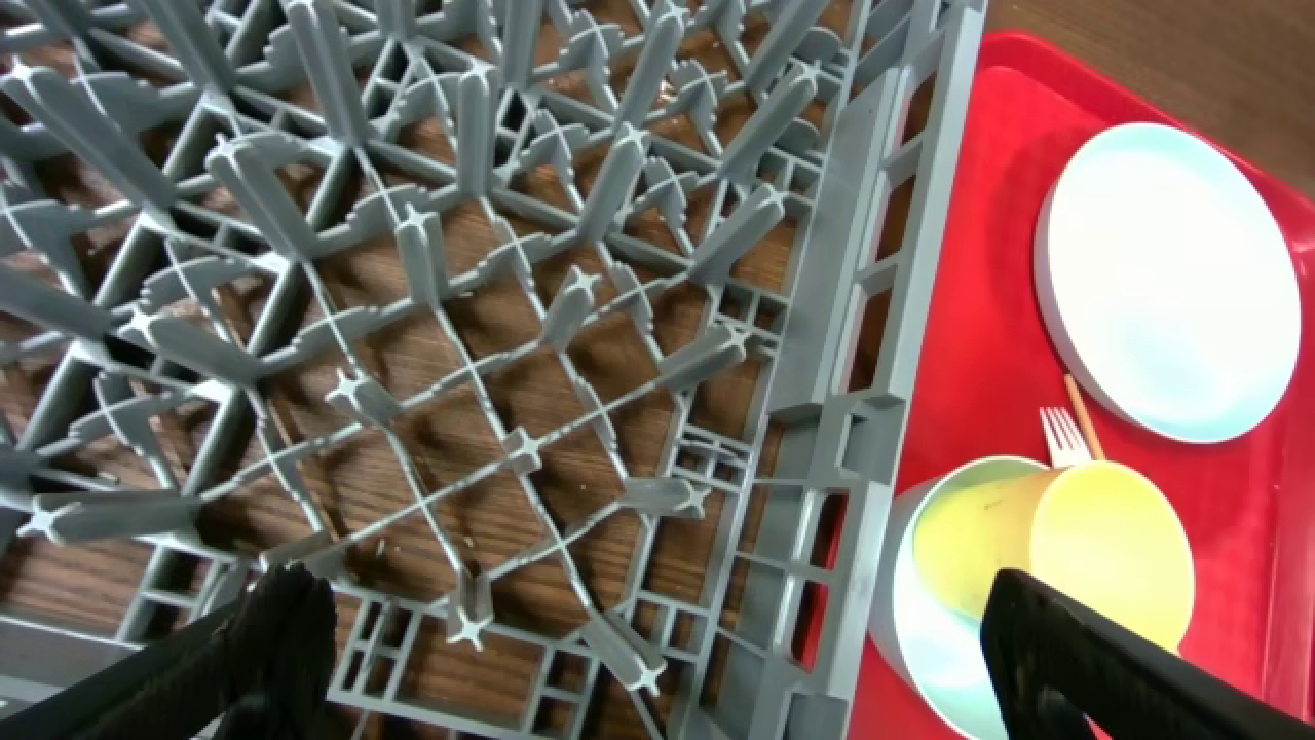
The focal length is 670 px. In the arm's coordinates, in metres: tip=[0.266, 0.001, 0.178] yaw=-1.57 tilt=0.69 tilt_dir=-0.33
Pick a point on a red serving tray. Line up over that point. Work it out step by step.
Red serving tray: pixel (1240, 484)
Where the gripper would land: (537, 534)
Gap right in the image ≈ 0.404 m
Gap up in the image ≈ 0.027 m
Image right, in the arm's axes = (cos(yaw), sin(yaw)) = (cos(-1.57), sin(-1.57)) = (0.001, -1.000)
Image up, in the arm's axes = (-sin(yaw), cos(yaw)) = (1.000, 0.001)
Move = gap right × image right + gap up × image up = 0.404 × (0.001, -1.000) + 0.027 × (1.000, 0.001) = (0.027, -0.404) m
Target = tip + move = (0.266, 0.001) + (0.027, -0.404) = (0.293, -0.403) m
Distance to move = √(0.027² + (-0.404)²) = 0.405 m
Lined up before moving (within 0.02 m)? 0.405 ≥ 0.02, so no
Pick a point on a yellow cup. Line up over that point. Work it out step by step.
Yellow cup: pixel (1079, 525)
Where the gripper would land: (537, 534)
Gap right in the image ≈ 0.191 m
Gap up in the image ≈ 0.007 m
Image right, in the arm's axes = (cos(yaw), sin(yaw)) = (cos(-1.57), sin(-1.57)) = (0.001, -1.000)
Image up, in the arm's axes = (-sin(yaw), cos(yaw)) = (1.000, 0.001)
Move = gap right × image right + gap up × image up = 0.191 × (0.001, -1.000) + 0.007 × (1.000, 0.001) = (0.007, -0.191) m
Target = tip + move = (0.266, 0.001) + (0.007, -0.191) = (0.273, -0.190) m
Distance to move = √(0.007² + (-0.191)²) = 0.191 m
Lined up before moving (within 0.02 m)? 0.191 ≥ 0.02, so no
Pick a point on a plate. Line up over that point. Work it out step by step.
Plate: pixel (1166, 278)
Where the gripper would land: (537, 534)
Gap right in the image ≈ 0.356 m
Gap up in the image ≈ 0.145 m
Image right, in the arm's axes = (cos(yaw), sin(yaw)) = (cos(-1.57), sin(-1.57)) = (0.001, -1.000)
Image up, in the arm's axes = (-sin(yaw), cos(yaw)) = (1.000, 0.001)
Move = gap right × image right + gap up × image up = 0.356 × (0.001, -1.000) + 0.145 × (1.000, 0.001) = (0.145, -0.356) m
Target = tip + move = (0.266, 0.001) + (0.145, -0.356) = (0.411, -0.355) m
Distance to move = √(0.145² + (-0.356)²) = 0.384 m
Lined up before moving (within 0.02 m)? 0.384 ≥ 0.02, so no
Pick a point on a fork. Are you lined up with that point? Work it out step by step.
Fork: pixel (1061, 442)
Where the gripper would land: (537, 534)
Gap right in the image ≈ 0.268 m
Gap up in the image ≈ 0.046 m
Image right, in the arm's axes = (cos(yaw), sin(yaw)) = (cos(-1.57), sin(-1.57)) = (0.001, -1.000)
Image up, in the arm's axes = (-sin(yaw), cos(yaw)) = (1.000, 0.001)
Move = gap right × image right + gap up × image up = 0.268 × (0.001, -1.000) + 0.046 × (1.000, 0.001) = (0.046, -0.268) m
Target = tip + move = (0.266, 0.001) + (0.046, -0.268) = (0.312, -0.267) m
Distance to move = √(0.046² + (-0.268)²) = 0.272 m
Lined up (within 0.02 m)? 0.272 ≥ 0.02, so no
